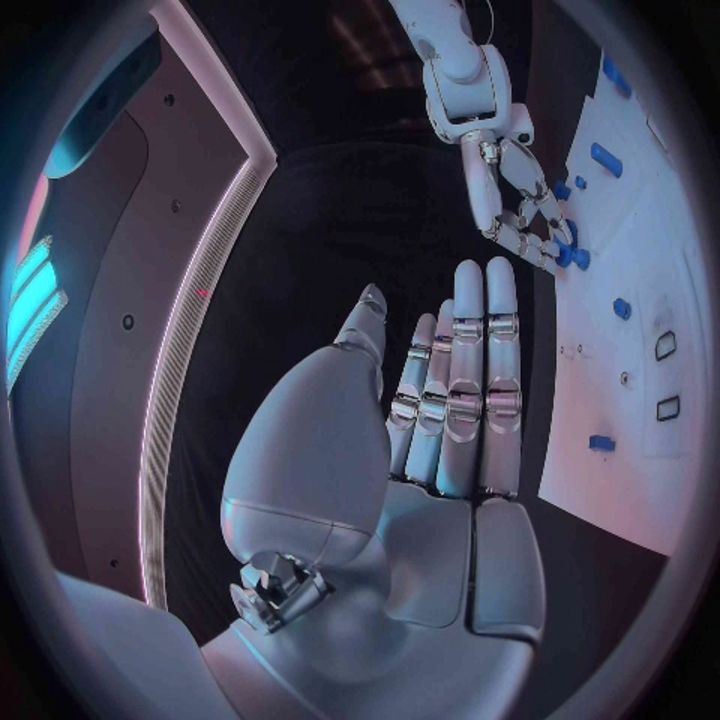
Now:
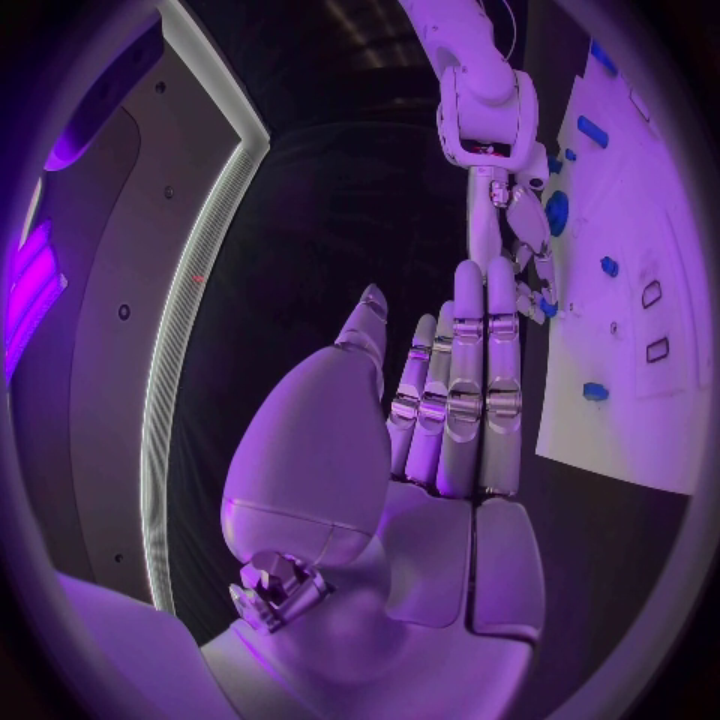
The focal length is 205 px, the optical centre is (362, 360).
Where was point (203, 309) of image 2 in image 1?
[207, 323]
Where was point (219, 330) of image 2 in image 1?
[222, 346]
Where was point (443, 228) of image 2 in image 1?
[447, 251]
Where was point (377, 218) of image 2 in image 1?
[381, 239]
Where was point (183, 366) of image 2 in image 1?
[186, 379]
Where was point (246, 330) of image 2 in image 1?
[249, 348]
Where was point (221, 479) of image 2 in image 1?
[220, 494]
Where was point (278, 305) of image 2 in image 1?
[281, 324]
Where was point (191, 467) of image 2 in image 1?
[190, 479]
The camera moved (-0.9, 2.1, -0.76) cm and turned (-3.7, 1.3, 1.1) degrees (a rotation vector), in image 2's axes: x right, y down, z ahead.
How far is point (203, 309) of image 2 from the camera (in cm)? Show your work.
In image 1: (207, 323)
Lens distortion: too large to triangulate
Estimated depth ≈ 100.3 cm
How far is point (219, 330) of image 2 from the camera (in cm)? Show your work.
In image 1: (222, 346)
Lens distortion: too large to triangulate
Estimated depth ≈ 91.0 cm
